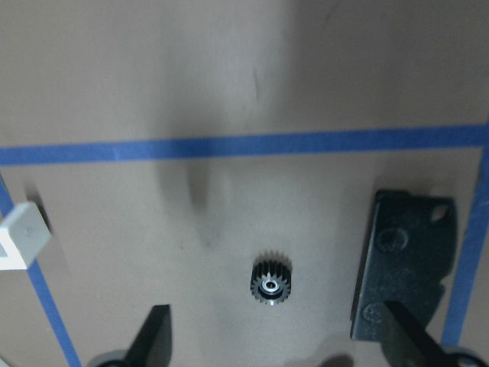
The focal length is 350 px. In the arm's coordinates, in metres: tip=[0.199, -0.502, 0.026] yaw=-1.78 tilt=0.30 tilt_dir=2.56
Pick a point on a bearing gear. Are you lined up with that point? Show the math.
Bearing gear: at (270, 286)
Spot straight below the gripper: (276, 276)
Offset right in the picture ≈ -0.002 m
Offset up in the picture ≈ -0.008 m
Picture right, in the arm's axes = (cos(yaw), sin(yaw)) = (cos(-1.78), sin(-1.78)) = (-0.208, -0.978)
Picture up, in the arm's axes = (-sin(yaw), cos(yaw)) = (0.978, -0.208)
Move = offset right × picture right + offset up × picture up = -0.002 × (-0.208, -0.978) + (-0.008) × (0.978, -0.208) = (-0.007, 0.004) m
Target = tip + move = (0.199, -0.502) + (-0.007, 0.004) = (0.192, -0.498) m
Distance to move = √((-0.007)² + 0.004²) = 0.008 m
Lined up (within 0.02 m)? 0.008 < 0.02, so yes
